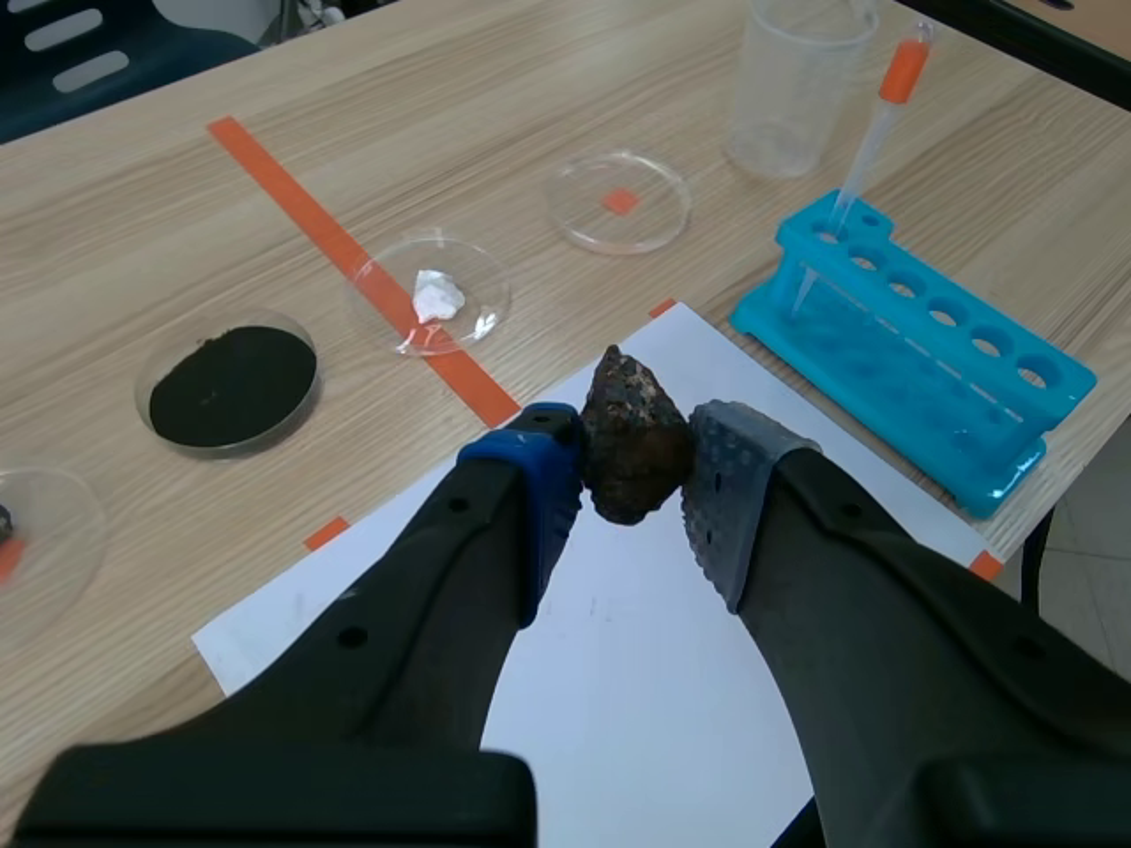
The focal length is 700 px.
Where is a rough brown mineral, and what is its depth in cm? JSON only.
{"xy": [638, 437], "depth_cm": 13.2}
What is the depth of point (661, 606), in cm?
29.6
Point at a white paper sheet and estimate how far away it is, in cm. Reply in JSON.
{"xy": [638, 702], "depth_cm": 27.4}
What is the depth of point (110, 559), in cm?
29.4
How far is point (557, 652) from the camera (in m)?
0.283
